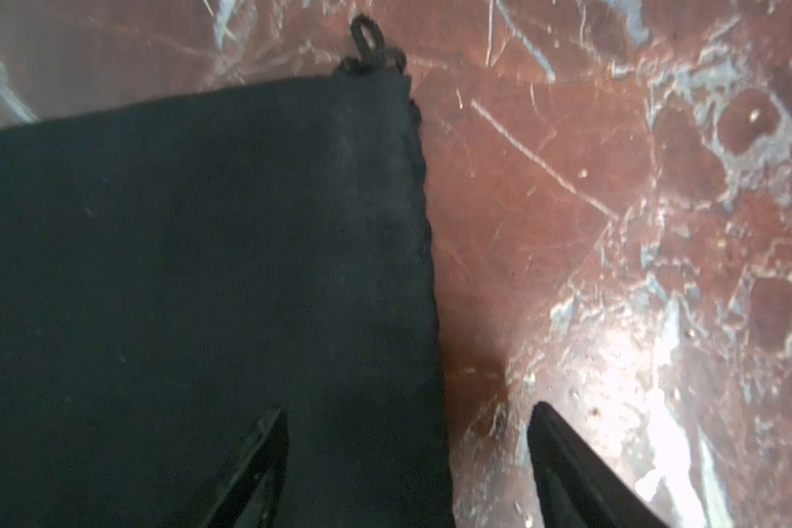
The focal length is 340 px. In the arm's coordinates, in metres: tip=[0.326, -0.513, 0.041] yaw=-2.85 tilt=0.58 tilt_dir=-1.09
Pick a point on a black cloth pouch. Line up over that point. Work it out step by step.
Black cloth pouch: pixel (180, 256)
Going straight down, the gripper lands at: (413, 395)
Offset right in the picture ≈ -0.086 m
Offset up in the picture ≈ 0.044 m
Picture right, in the arm's axes = (cos(yaw), sin(yaw)) = (cos(-2.85), sin(-2.85)) = (-0.958, -0.287)
Picture up, in the arm's axes = (-sin(yaw), cos(yaw)) = (0.287, -0.958)
Move = offset right × picture right + offset up × picture up = -0.086 × (-0.958, -0.287) + 0.044 × (0.287, -0.958) = (0.095, -0.017) m
Target = tip + move = (0.326, -0.513) + (0.095, -0.017) = (0.421, -0.530) m
Distance to move = √(0.095² + (-0.017)²) = 0.097 m
Lined up to begin with (within 0.02 m)? 0.097 ≥ 0.02, so no
